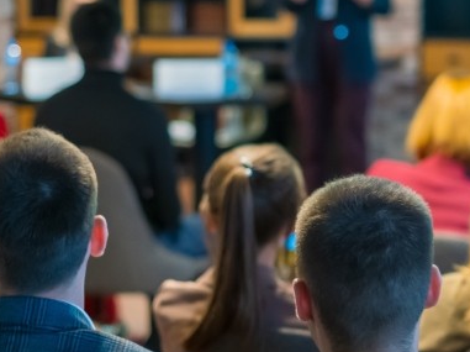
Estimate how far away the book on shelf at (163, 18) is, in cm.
927.3
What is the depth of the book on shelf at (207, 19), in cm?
928.9
